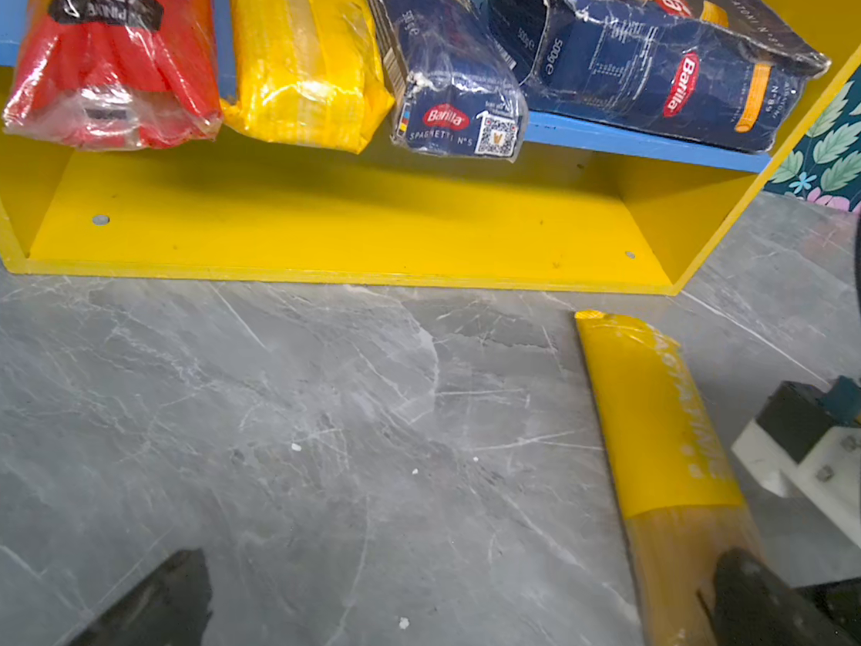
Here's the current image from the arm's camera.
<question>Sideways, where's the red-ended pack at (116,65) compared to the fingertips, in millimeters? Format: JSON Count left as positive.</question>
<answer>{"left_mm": 125}</answer>
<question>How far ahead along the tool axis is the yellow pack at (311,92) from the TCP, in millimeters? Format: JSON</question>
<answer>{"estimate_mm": 170}</answer>
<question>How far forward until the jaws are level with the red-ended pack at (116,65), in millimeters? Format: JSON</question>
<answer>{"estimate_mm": 143}</answer>
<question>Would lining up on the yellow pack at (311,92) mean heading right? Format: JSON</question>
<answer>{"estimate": false}</answer>
